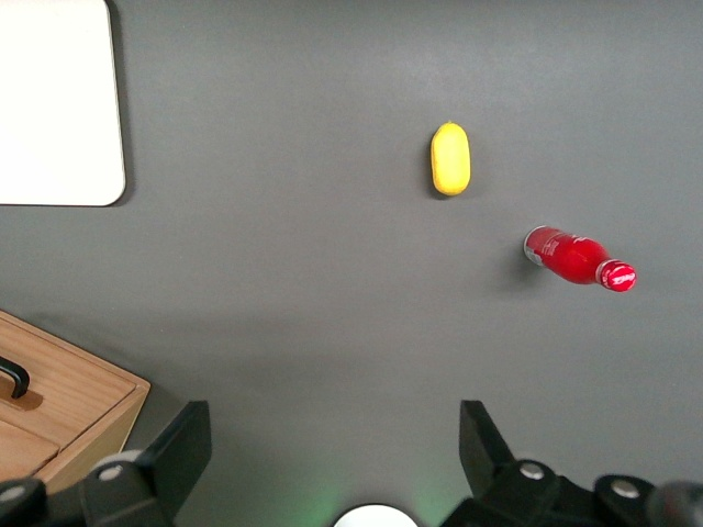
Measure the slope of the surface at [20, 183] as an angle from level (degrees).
1
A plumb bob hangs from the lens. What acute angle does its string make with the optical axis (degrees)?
11
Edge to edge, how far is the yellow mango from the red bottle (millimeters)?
113
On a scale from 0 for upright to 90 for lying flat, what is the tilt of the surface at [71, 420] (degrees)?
2
